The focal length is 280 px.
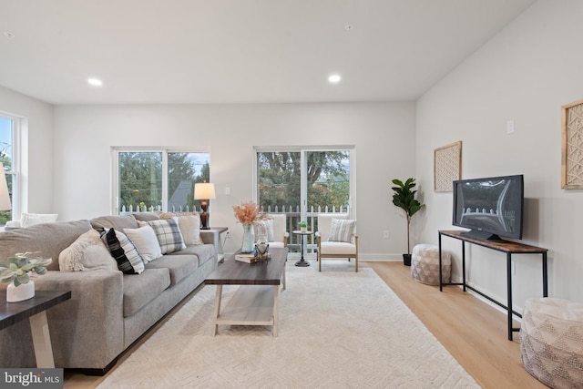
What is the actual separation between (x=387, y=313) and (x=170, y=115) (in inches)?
183

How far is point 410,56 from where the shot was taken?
3260 millimetres

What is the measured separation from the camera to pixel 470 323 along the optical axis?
2.50 m

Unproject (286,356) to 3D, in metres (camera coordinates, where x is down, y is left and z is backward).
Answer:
(1.16, 0.04, -1.96)

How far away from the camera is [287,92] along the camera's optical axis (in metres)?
4.38

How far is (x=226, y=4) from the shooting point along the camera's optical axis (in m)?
2.35

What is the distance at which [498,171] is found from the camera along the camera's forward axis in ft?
9.33

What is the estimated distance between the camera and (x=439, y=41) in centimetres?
296

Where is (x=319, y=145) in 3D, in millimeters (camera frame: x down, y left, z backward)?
(-882, -498, -4938)

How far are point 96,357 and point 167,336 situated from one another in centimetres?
57

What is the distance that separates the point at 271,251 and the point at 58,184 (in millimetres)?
4337

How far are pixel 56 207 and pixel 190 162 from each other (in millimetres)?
2486

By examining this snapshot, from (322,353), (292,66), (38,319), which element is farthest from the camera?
(292,66)

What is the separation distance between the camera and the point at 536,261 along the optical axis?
2.38 m

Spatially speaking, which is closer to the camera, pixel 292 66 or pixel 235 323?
pixel 235 323

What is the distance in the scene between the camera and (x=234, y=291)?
3.24m

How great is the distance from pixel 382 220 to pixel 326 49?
3.00 metres

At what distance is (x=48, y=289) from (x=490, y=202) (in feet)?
11.9

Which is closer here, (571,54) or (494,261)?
(571,54)

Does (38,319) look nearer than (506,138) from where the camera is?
Yes

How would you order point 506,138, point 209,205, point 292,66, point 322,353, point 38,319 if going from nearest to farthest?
point 38,319 < point 322,353 < point 506,138 < point 292,66 < point 209,205

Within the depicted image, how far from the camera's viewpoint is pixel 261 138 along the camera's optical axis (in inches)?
194

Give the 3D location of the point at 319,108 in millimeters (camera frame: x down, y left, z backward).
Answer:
(-1520, -493, -4887)
